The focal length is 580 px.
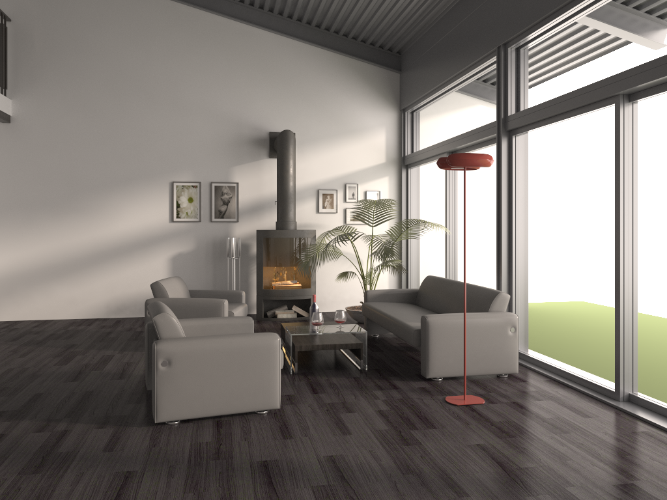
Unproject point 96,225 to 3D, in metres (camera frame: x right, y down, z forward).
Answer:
(-3.31, -0.03, 8.05)

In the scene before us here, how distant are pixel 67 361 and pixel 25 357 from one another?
539mm

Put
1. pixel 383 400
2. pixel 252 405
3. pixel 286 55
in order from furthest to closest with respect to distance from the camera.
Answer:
pixel 286 55 > pixel 383 400 > pixel 252 405

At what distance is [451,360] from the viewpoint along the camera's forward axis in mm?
4745

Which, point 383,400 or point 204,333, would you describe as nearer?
point 383,400

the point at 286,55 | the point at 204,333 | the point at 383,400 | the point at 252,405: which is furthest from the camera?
the point at 286,55

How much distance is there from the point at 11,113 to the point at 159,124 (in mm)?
1942

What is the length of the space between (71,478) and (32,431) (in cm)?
87

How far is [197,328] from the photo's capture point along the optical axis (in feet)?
14.8

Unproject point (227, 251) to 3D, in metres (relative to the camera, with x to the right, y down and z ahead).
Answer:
(-1.48, 0.33, 8.03)

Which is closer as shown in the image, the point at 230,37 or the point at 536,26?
the point at 536,26

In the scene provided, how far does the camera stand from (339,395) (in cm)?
435

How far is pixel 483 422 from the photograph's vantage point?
374cm

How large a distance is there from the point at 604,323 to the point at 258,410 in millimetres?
5567

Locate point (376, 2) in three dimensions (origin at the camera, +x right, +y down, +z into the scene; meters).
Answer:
(0.55, -2.87, 7.36)

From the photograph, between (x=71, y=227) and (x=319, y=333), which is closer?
(x=319, y=333)

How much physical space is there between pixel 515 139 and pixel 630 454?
324 cm

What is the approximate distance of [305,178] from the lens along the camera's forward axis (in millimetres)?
8614

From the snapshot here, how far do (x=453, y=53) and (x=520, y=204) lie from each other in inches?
86.9

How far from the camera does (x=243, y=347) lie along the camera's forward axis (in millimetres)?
3829

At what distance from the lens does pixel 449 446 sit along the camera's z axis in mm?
3341

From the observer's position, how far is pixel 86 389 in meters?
4.51

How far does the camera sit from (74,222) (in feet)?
26.2
